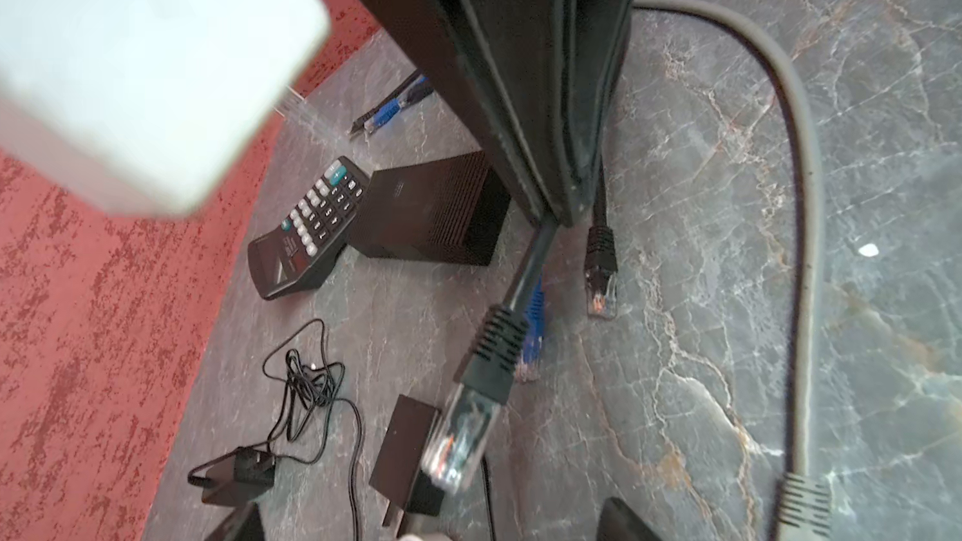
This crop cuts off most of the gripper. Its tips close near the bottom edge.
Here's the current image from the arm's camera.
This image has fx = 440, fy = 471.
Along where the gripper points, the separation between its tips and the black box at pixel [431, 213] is 0.221 m.
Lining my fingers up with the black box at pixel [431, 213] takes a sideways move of 0.005 m to the right.
